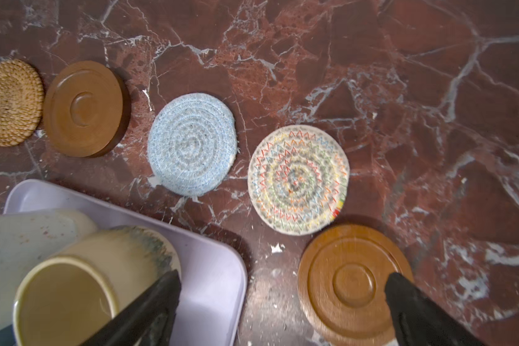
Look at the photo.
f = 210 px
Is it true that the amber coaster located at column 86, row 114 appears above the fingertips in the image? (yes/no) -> Yes
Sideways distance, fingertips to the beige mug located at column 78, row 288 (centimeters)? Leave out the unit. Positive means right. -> -17.5
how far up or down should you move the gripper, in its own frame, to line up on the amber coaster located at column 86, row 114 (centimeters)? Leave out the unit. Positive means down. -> -2.2
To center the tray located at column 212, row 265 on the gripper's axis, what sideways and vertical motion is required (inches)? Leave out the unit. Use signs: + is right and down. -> (-2.8, 4.3)
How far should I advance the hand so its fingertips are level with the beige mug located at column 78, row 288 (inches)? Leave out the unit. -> 2.2
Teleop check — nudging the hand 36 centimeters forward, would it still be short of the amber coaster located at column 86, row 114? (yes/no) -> No
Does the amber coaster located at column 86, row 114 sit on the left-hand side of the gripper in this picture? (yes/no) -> Yes
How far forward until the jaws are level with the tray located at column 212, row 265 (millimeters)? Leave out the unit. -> 94
